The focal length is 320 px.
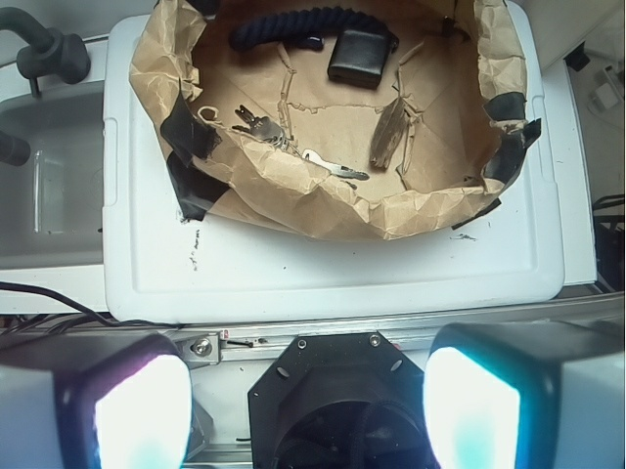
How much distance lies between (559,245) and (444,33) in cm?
22.3

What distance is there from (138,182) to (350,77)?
0.696ft

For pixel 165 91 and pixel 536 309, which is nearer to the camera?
pixel 165 91

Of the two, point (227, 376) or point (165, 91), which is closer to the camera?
point (165, 91)

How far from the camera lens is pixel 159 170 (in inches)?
11.36

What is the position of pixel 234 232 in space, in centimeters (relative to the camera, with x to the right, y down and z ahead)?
(-5.6, -0.6, 28.5)

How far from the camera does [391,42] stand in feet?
0.895

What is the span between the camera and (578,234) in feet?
0.925

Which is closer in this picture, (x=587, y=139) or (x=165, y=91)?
(x=165, y=91)

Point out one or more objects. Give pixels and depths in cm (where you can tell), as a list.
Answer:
- silver key (334, 168)
- wood chip (388, 137): 28.3 cm
- black box (361, 57): 27.0 cm

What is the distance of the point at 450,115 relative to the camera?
0.938ft

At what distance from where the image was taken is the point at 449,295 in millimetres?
279

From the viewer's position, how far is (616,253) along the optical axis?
0.919 ft

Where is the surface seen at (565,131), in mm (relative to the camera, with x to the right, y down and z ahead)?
(259, -104, 288)

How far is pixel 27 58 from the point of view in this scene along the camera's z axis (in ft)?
0.845

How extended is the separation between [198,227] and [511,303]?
0.289 m

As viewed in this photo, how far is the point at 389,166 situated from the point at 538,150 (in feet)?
0.473

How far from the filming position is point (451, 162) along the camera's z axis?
0.931 feet
